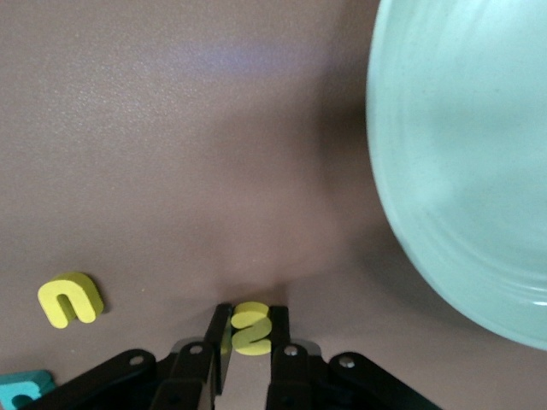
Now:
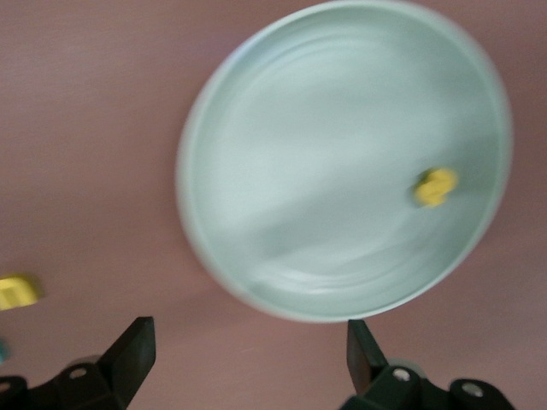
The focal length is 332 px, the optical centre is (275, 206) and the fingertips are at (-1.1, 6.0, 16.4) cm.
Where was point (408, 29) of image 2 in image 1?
out of view
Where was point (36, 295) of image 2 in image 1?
[101, 307]
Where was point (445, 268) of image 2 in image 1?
out of view
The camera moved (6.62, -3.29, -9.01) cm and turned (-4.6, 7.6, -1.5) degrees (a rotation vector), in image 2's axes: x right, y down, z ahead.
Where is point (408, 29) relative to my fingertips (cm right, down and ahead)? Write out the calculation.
Same point in image 1: out of view, so can't triangulate
Depth ~ 17.6 cm
Right of the camera ~ 7.2 cm
Down from the camera ~ -9.5 cm
From the fingertips = (right, down, depth) - fingertips = (7.2, -9.5, 17.6) - (-1.1, 6.0, 16.4) = (8.3, -15.5, 1.2) cm
Between the fingers? no
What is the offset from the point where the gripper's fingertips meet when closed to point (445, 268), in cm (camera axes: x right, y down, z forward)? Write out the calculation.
Same point in image 1: out of view, so can't triangulate
Depth ~ 23.0 cm
Right of the camera ~ 11.9 cm
Down from the camera ~ 4.4 cm
From the fingertips = (right, down, depth) - fingertips = (11.9, 4.4, 23.0) - (-1.1, 6.0, 16.4) = (13.0, -1.6, 6.6) cm
Between the fingers? no
